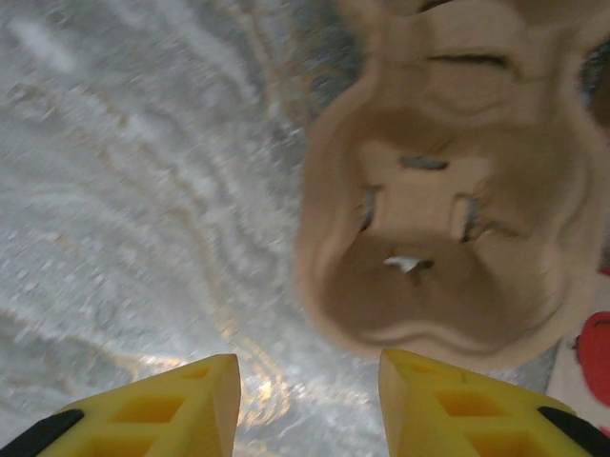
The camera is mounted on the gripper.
Query: Who's closer to the camera, the spot at pixel <365, 74> or the spot at pixel <481, 242>? Tell me briefly.
Result: The spot at pixel <365, 74> sits closer.
Query: Distance, the spot at pixel <144, 192> to the spot at pixel <329, 19>? Measure in centimetres. Tell me briefly.
Result: About 11.7 centimeters.
Query: Could you estimate how far the spot at pixel <329, 19> is from the camera? Measure in centimetres. Tell me briefly.
Result: It's about 16.3 centimeters away.
Query: Tell me how far it is between the spot at pixel <422, 436> and the spot at pixel <387, 132>. Measure in centimetres. Tell me briefly.
Result: Just about 11.1 centimeters.
